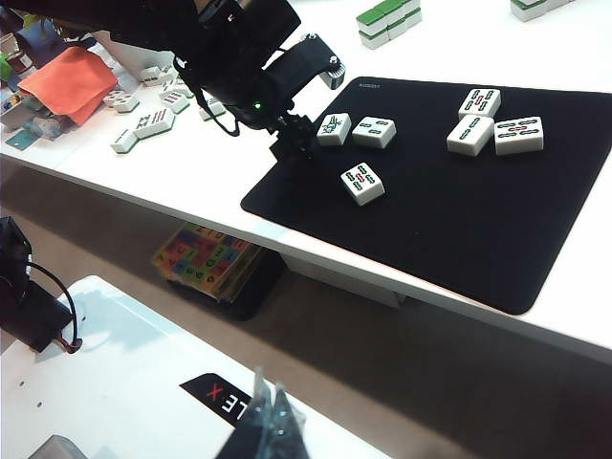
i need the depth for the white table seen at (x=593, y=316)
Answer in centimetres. Approx. 33.0 centimetres.
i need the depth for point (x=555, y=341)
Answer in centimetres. Approx. 34.1 centimetres.
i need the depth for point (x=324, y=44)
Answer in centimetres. Approx. 48.1 centimetres.
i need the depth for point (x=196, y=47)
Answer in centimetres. Approx. 40.3 centimetres.
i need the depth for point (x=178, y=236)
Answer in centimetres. Approx. 153.7 centimetres.
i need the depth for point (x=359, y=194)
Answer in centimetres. Approx. 47.2 centimetres.
